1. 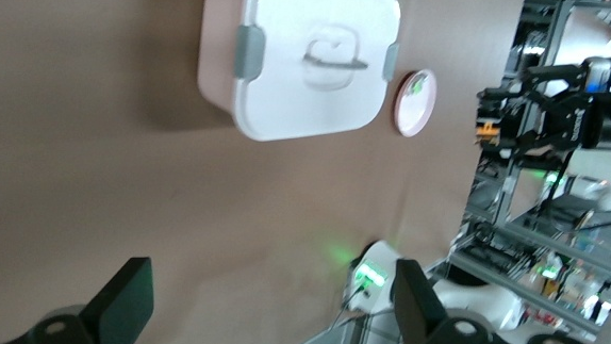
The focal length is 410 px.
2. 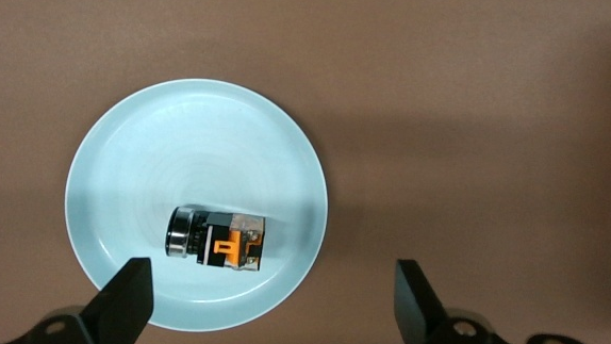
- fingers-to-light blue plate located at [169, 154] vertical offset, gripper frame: up by 2.8 centimetres
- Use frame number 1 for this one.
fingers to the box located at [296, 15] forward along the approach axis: 39.4 centimetres
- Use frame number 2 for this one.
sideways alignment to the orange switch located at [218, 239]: left by 4.5 centimetres
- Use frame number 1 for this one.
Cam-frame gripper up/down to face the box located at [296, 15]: up
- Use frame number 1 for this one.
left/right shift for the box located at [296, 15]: right by 0.6 centimetres
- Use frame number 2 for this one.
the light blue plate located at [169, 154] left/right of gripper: left
